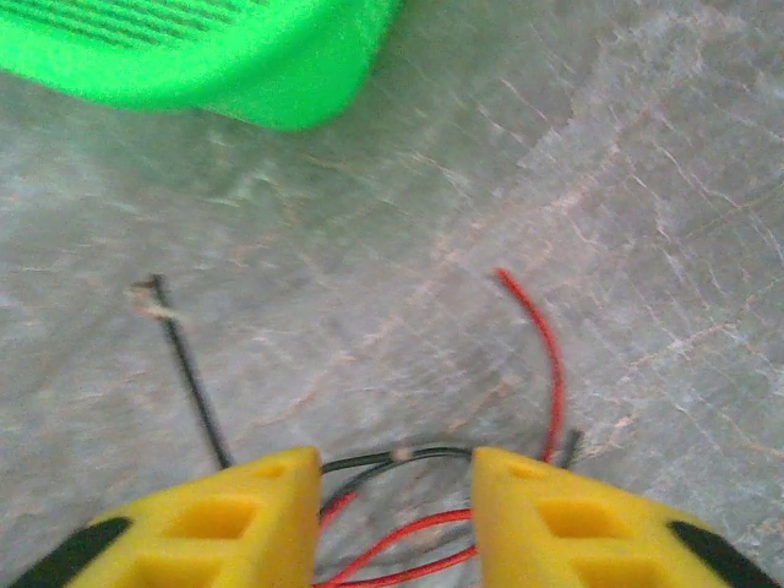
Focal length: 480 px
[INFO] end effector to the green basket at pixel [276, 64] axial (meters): 0.060
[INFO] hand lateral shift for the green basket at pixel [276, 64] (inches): left by 1.2
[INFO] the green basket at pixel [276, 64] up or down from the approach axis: up
